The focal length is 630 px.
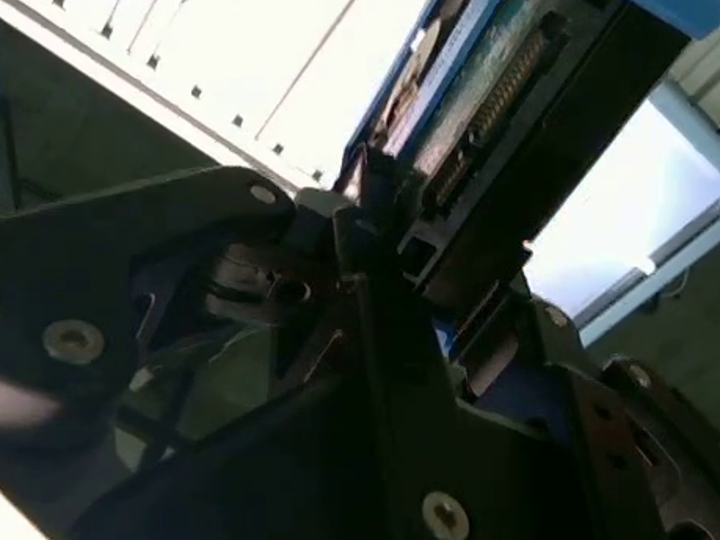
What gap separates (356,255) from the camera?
0.11 meters

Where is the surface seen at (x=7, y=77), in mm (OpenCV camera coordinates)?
(-765, -418, 1364)

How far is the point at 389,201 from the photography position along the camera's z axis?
0.14 m

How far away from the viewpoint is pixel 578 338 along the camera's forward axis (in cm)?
12.1

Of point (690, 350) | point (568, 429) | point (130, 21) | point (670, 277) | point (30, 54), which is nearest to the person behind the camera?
point (568, 429)

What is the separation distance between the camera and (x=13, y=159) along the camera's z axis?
1455 mm

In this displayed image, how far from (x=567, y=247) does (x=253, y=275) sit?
46.1 cm

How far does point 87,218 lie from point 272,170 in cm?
46.3

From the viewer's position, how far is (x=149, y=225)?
0.301 feet

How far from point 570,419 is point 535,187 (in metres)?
0.04

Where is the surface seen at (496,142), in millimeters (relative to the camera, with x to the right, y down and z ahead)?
(25, -24, 114)

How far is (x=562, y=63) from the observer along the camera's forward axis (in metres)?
0.10

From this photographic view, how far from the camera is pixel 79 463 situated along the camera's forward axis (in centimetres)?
6.8

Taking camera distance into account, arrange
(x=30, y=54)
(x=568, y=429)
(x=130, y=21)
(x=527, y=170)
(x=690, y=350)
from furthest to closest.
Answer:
(x=690, y=350), (x=30, y=54), (x=130, y=21), (x=527, y=170), (x=568, y=429)

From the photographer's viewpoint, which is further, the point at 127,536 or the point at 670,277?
the point at 670,277

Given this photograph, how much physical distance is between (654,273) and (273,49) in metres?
0.37

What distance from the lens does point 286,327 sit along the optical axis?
0.11 meters

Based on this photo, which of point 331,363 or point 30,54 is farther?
point 30,54

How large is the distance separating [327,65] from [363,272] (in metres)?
0.42

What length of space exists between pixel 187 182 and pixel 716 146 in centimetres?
48.0

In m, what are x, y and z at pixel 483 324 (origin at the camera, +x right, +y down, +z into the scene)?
(0.025, 0.011, 0.126)

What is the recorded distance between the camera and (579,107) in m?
0.11

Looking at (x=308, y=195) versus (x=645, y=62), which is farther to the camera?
(x=308, y=195)
